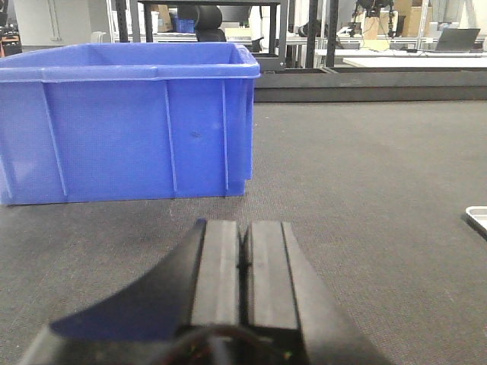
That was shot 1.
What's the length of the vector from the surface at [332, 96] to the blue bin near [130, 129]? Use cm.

81.4 centimeters

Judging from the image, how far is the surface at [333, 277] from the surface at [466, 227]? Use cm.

19.5 centimeters

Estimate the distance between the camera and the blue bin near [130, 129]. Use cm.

43.6 centimeters

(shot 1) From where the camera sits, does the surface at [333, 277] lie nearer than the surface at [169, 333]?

no

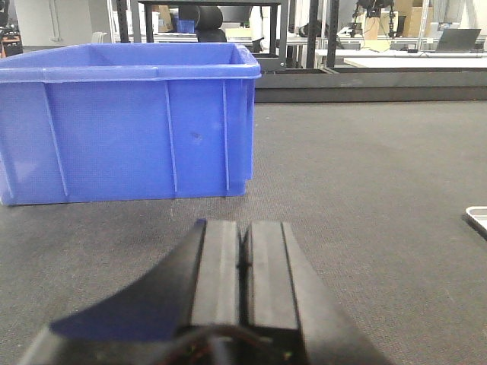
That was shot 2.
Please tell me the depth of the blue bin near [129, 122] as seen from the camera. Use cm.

43.4 centimeters

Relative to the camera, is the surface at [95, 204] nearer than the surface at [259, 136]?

yes

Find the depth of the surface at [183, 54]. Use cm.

83.1 centimeters

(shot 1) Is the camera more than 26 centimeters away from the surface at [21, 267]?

yes

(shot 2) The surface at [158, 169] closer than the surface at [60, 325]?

no

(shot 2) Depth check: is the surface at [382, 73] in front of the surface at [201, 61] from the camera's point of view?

no

